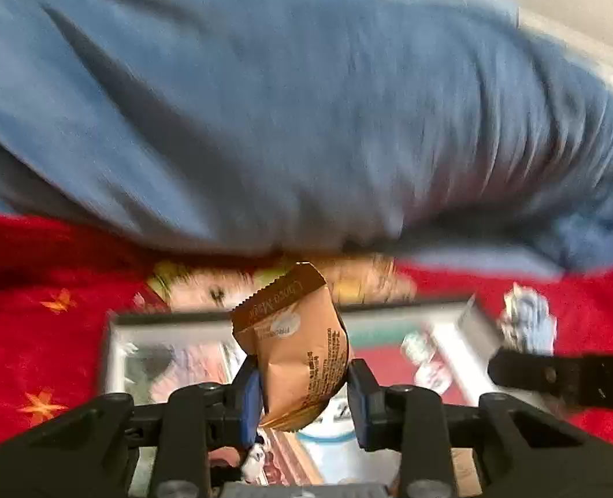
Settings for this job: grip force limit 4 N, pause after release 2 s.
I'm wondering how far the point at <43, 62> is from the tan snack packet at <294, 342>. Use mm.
277

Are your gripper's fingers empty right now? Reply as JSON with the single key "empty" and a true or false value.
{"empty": false}

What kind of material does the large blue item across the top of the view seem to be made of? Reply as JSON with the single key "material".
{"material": "fabric"}

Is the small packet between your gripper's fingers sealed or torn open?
It looks sealed

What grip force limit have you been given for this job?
The grip force limit is 4 N.

